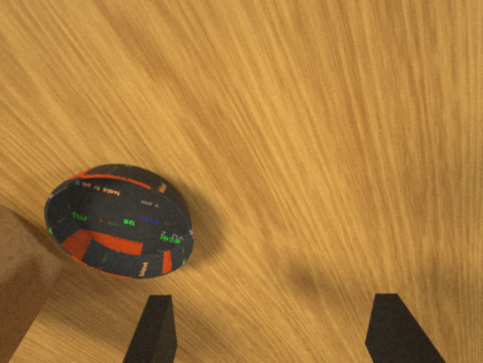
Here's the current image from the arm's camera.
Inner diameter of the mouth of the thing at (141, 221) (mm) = 58
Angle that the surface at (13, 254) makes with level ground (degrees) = 90
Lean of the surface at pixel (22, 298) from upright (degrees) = 0
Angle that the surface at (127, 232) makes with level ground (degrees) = 0
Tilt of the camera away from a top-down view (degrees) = 36
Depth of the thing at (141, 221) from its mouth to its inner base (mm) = 11
